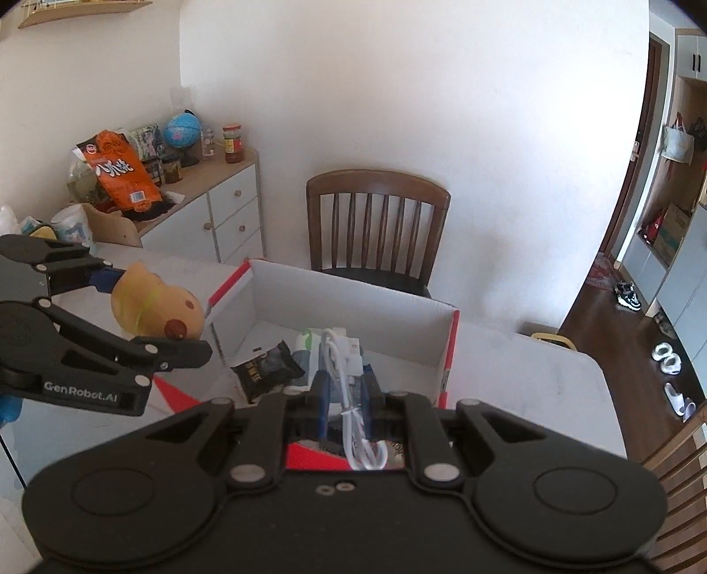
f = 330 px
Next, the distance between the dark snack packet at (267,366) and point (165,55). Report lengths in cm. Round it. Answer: around 125 centimetres
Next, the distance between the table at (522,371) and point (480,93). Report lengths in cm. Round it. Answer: around 80 centimetres
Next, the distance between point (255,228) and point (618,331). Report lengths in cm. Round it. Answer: around 222 centimetres
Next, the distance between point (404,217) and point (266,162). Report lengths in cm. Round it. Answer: around 54 centimetres
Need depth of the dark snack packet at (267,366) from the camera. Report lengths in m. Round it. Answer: around 0.34 metres
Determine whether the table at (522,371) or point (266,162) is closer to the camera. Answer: the table at (522,371)
